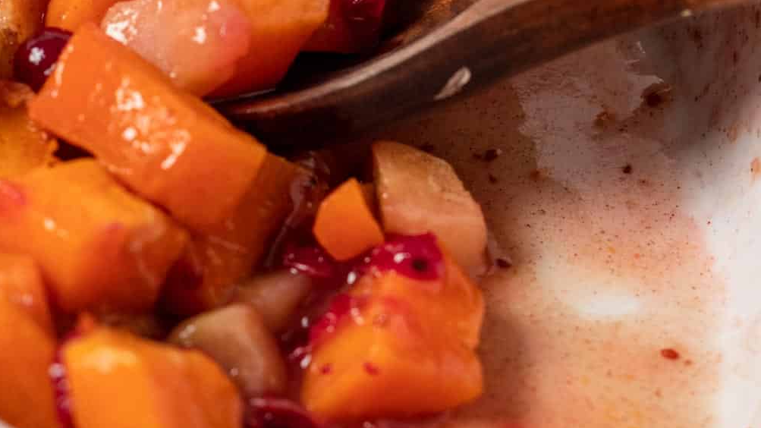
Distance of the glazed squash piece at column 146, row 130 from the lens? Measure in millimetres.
About 312 millimetres

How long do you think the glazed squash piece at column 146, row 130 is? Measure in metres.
About 0.034 metres

